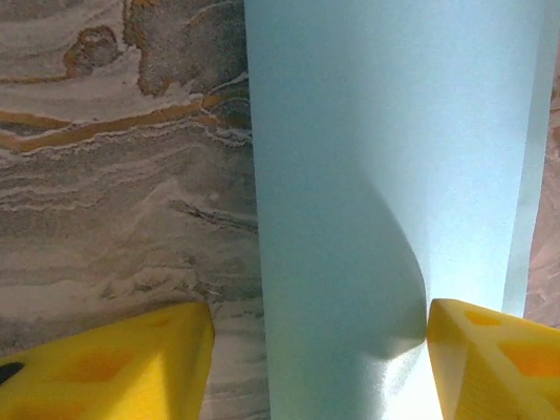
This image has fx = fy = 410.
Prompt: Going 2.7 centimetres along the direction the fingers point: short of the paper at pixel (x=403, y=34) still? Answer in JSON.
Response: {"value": false}

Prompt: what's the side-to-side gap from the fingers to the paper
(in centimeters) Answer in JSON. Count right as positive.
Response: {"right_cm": 1.6}

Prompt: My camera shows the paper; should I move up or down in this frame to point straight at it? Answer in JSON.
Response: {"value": "up"}

